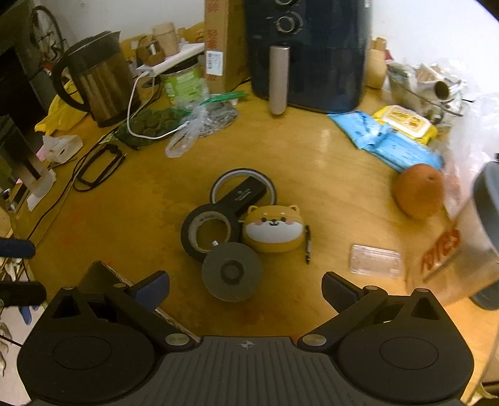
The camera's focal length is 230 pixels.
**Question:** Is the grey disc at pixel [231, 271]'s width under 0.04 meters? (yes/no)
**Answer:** no

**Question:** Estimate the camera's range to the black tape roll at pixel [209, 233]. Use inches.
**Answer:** 11.7 inches

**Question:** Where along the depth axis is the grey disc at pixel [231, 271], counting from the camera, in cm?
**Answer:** 22.0 centimeters

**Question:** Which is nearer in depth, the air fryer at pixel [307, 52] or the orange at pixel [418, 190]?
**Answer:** the orange

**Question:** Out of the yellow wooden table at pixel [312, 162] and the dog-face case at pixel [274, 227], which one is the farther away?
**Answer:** the yellow wooden table

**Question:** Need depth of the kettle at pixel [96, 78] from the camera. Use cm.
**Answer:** 43.2 centimeters

